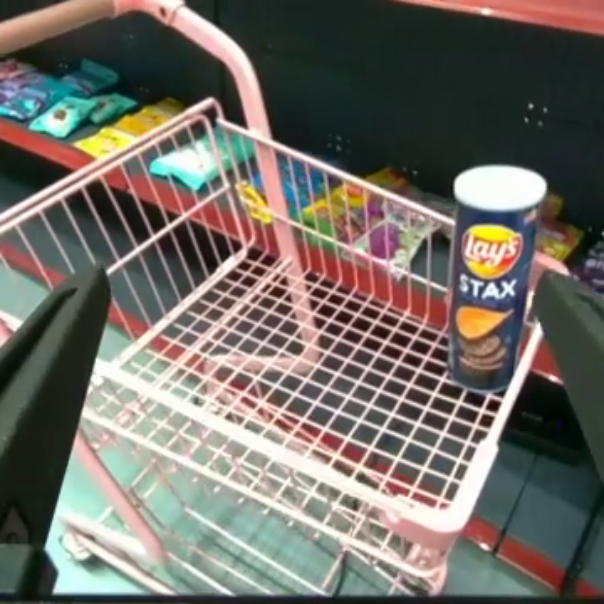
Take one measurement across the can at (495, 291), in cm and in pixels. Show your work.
Actual size ≈ 20.7 cm
Edges: (492, 392), (500, 167)
Size in pixels = √((500 - 492)² + (392 - 167)²) = 225 px
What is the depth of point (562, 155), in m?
0.839
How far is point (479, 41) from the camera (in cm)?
80.8
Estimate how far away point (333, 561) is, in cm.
98.2
